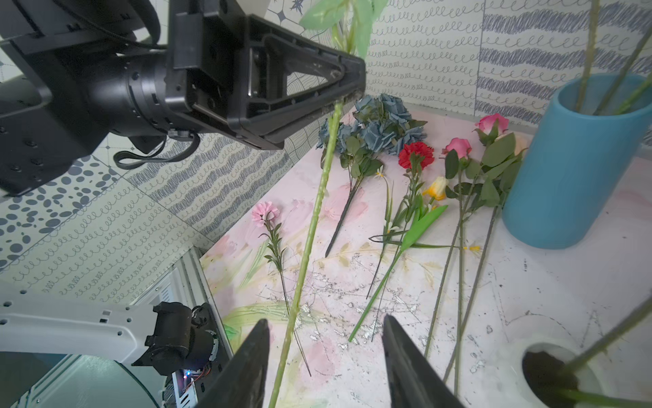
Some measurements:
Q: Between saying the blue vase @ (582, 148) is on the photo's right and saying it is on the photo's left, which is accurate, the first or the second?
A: The first.
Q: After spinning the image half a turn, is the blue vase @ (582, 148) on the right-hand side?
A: No.
